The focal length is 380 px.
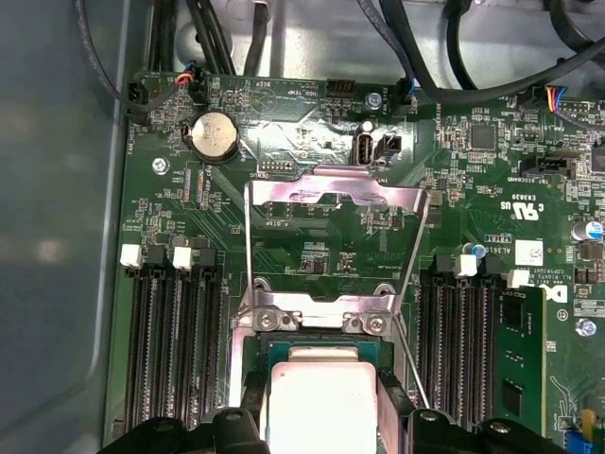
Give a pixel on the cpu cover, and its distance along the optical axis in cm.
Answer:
(283,186), 12.4 cm

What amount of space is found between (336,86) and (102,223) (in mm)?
117

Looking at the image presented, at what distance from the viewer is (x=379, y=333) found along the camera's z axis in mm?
159

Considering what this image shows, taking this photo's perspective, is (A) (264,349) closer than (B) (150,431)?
No

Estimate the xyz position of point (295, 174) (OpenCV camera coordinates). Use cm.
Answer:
(-0.2, -2.5, 16.9)

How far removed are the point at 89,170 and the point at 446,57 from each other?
0.572 feet

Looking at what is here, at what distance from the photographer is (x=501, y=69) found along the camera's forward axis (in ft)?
0.623

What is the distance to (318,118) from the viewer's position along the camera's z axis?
17.1 centimetres

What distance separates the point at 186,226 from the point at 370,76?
0.380ft

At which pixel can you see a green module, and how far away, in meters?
(518, 359), 0.146 meters

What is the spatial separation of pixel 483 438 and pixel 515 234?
0.331ft

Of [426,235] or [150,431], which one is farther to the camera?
[426,235]

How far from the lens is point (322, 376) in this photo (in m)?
0.147

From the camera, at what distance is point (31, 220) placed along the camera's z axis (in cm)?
11.2

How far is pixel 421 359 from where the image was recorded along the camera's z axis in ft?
0.533

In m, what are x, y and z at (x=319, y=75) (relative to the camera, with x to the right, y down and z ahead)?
(0.009, -0.078, 0.187)

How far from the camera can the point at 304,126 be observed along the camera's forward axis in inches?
6.72

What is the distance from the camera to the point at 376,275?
0.548 ft
